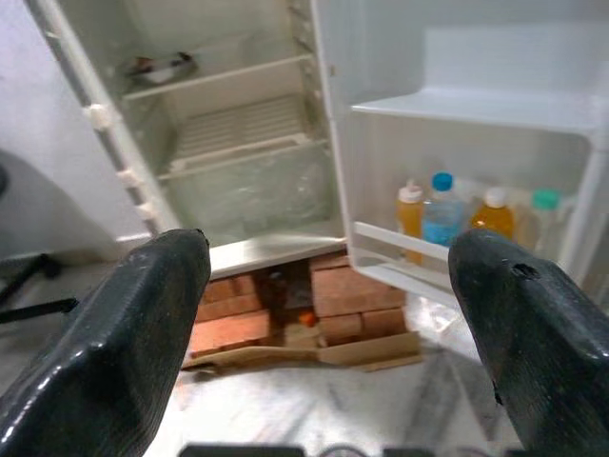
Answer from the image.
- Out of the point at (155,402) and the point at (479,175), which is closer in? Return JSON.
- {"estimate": "point at (155,402)"}
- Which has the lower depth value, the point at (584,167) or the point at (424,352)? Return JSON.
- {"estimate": "point at (584,167)"}
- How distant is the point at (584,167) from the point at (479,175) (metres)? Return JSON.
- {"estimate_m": 0.132}
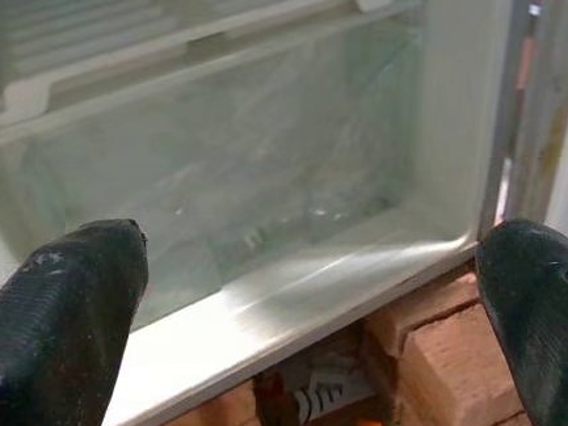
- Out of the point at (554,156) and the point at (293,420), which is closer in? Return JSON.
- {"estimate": "point at (554,156)"}
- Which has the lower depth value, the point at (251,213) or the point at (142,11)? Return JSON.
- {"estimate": "point at (142,11)"}
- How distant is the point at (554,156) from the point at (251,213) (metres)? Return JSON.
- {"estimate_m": 0.256}
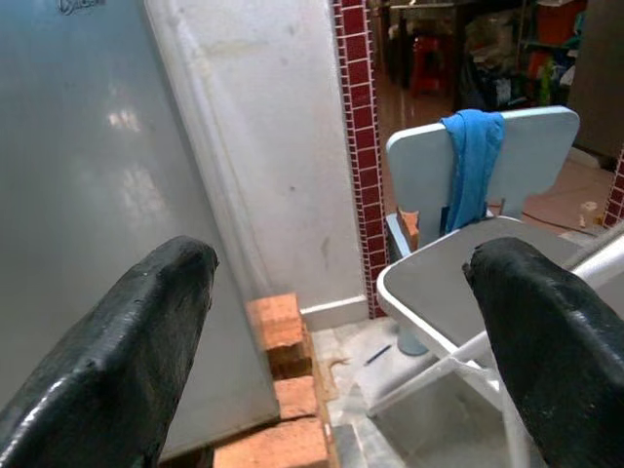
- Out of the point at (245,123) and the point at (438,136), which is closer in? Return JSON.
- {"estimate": "point at (438,136)"}
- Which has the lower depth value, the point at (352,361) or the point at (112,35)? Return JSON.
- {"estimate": "point at (112,35)"}
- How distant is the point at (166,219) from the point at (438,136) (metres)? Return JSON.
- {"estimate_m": 0.512}
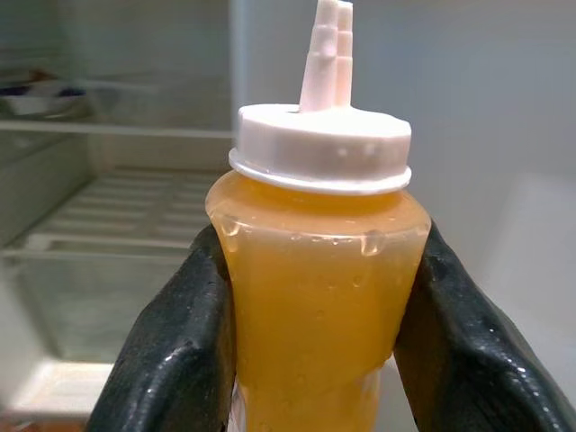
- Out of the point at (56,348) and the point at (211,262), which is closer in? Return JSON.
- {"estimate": "point at (211,262)"}
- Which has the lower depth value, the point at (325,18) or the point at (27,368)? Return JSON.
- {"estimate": "point at (325,18)"}
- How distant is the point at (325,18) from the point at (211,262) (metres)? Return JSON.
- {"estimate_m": 0.047}
